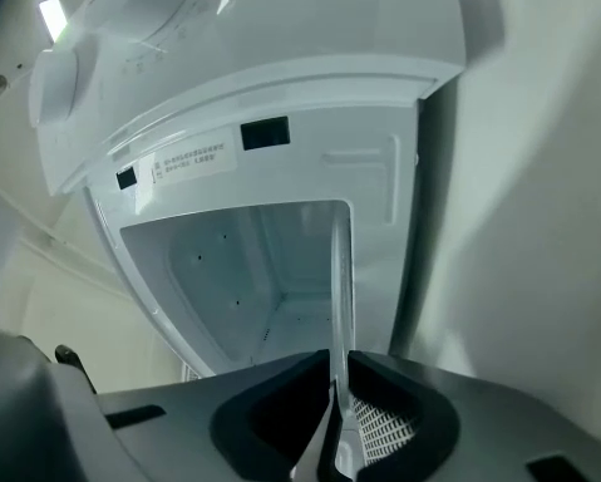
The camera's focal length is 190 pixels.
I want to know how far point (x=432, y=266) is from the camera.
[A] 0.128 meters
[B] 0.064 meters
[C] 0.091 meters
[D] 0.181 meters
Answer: [C]
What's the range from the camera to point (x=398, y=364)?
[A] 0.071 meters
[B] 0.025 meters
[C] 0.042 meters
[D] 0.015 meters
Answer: [A]
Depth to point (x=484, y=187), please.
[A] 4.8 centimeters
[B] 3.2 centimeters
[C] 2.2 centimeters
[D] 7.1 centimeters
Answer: [A]
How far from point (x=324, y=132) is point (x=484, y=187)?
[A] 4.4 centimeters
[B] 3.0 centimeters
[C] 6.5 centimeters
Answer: [C]
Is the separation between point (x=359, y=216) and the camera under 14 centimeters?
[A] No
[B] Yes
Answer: [B]
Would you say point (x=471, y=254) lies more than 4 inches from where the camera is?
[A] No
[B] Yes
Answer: [A]
